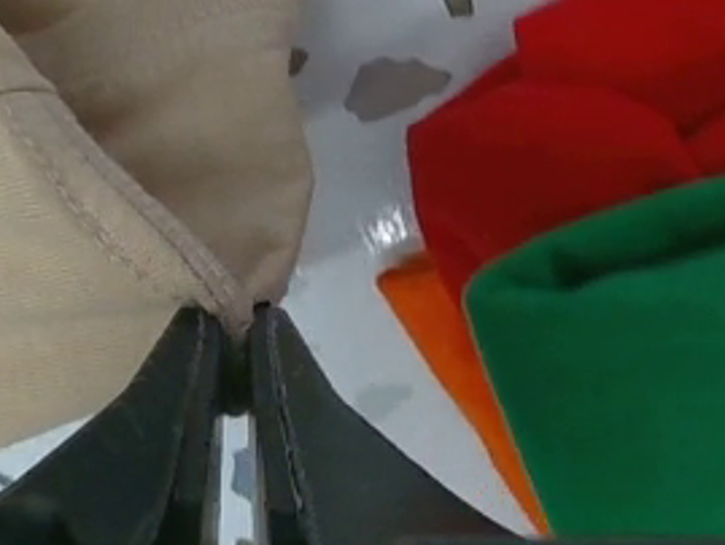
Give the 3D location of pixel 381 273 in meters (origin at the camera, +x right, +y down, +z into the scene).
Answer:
(0.003, 0.000, 0.220)

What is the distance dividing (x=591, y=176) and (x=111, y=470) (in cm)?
9.5

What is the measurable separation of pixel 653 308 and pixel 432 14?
91mm

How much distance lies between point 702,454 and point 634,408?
10 millimetres

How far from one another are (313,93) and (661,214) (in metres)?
0.087

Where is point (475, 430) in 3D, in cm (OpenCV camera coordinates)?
(2.3, 3.3, 22.8)

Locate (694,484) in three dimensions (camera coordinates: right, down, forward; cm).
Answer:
(4.1, 2.6, 14.1)

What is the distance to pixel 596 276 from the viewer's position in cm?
14.4

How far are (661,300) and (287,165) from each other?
76 millimetres

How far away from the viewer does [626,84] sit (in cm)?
16.8

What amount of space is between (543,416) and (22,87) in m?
0.102

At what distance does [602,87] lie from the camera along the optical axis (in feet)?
0.545

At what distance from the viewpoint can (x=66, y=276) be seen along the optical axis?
0.185 metres

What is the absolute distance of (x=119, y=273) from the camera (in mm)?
182

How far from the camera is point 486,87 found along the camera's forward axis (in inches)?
7.57

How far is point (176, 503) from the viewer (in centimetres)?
8.1

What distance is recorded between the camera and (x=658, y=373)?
0.136 metres

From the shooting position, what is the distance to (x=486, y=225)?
0.575 ft

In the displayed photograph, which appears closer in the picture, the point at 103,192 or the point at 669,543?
the point at 669,543
